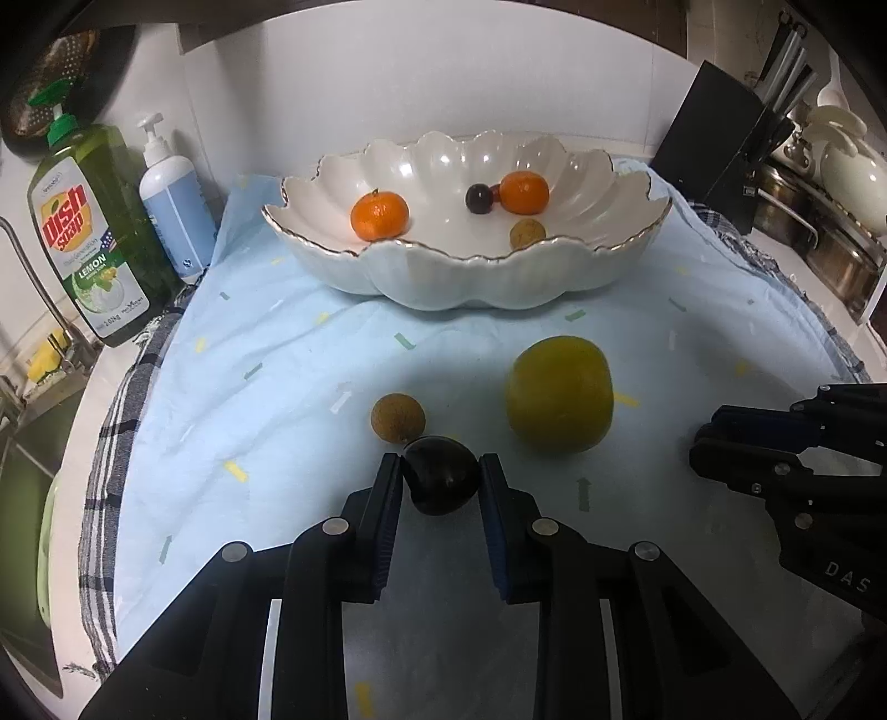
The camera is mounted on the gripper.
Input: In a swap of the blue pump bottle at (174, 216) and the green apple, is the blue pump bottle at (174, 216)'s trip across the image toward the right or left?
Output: right
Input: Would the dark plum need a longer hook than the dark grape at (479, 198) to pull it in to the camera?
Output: no
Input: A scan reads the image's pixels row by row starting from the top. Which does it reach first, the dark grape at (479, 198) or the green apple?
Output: the dark grape
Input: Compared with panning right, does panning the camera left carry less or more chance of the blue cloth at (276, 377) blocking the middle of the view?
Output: more
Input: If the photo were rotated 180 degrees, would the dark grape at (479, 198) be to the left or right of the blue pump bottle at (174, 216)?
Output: left
